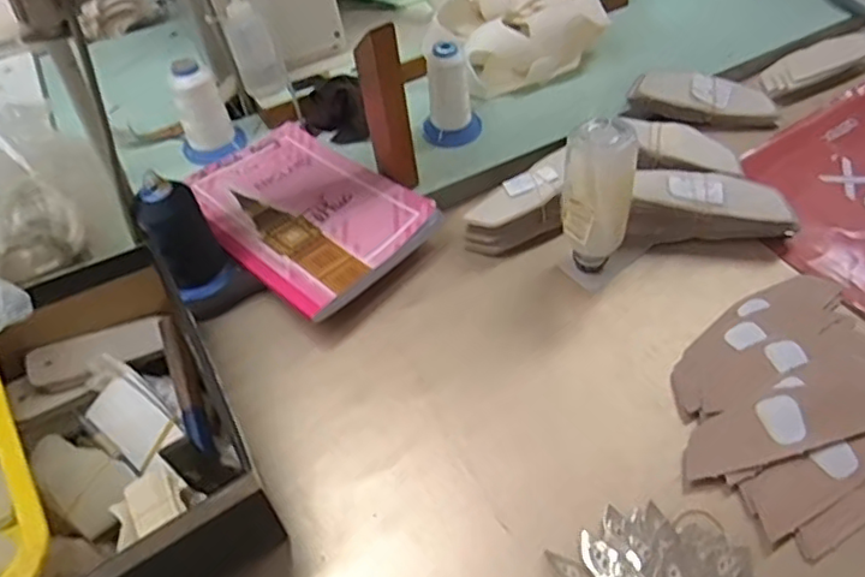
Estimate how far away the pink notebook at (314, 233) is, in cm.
71.5
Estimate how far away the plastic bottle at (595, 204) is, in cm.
64.4
